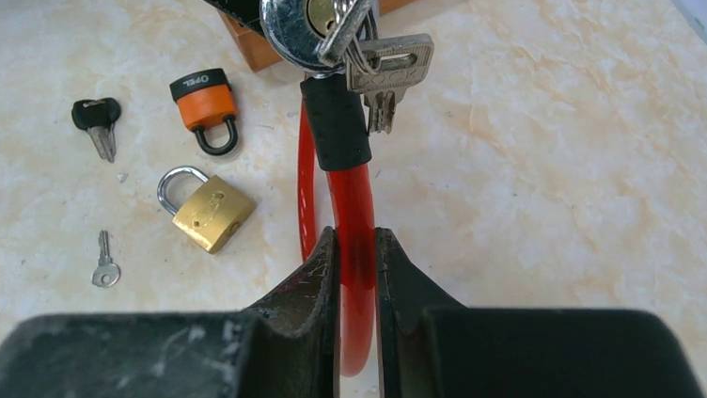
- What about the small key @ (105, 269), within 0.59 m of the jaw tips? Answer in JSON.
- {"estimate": true}
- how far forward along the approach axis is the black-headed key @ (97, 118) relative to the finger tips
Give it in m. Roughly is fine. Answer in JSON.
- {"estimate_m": 0.17}
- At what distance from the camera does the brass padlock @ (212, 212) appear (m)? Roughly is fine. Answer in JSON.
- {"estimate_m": 0.30}
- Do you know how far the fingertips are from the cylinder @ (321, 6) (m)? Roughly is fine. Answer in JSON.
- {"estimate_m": 0.08}
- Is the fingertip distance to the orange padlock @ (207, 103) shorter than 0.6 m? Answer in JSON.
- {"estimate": true}
